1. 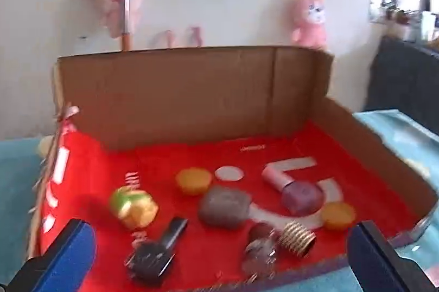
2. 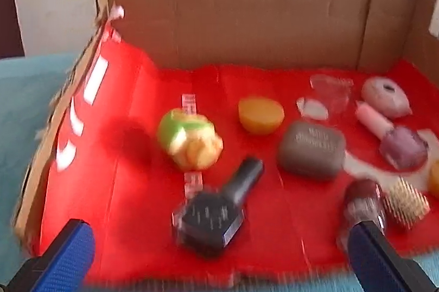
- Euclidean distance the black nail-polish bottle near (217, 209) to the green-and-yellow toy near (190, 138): 5.5 centimeters
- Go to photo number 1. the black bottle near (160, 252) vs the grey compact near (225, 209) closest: the black bottle
